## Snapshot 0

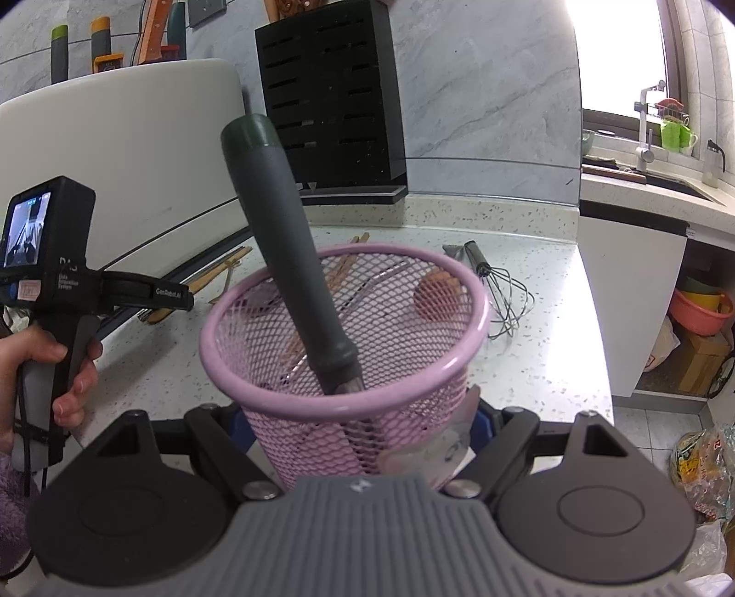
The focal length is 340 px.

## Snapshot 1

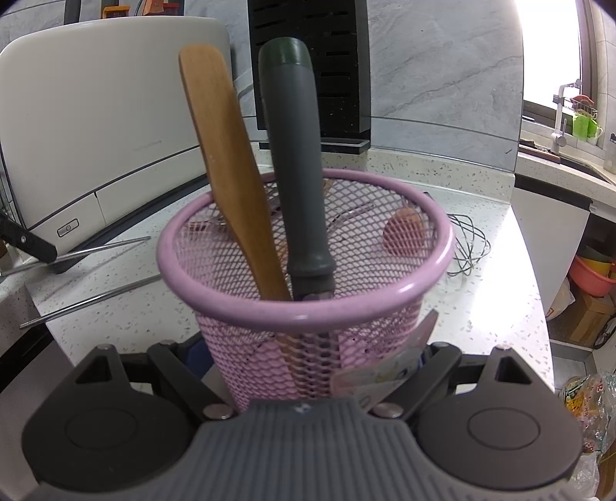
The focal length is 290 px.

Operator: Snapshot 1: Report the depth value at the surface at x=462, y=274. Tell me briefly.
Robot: Estimated at 20.1 cm.
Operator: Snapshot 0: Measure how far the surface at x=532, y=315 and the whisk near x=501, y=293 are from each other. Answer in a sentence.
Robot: I get 3.6 cm.
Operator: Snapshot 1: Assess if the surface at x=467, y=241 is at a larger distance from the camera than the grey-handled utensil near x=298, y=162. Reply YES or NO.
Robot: YES
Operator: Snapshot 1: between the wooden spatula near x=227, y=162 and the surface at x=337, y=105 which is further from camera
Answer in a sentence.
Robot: The surface at x=337, y=105 is the farther one.
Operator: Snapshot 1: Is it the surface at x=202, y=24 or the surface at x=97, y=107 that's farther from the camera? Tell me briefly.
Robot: The surface at x=202, y=24, by depth.
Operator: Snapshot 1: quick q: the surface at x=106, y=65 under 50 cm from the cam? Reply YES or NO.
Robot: YES
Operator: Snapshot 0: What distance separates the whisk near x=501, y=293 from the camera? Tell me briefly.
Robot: Around 26.4 cm.
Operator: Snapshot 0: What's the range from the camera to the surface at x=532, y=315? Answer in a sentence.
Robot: That's 23.6 cm.
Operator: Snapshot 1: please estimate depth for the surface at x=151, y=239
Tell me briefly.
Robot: 27.7 cm, roughly.
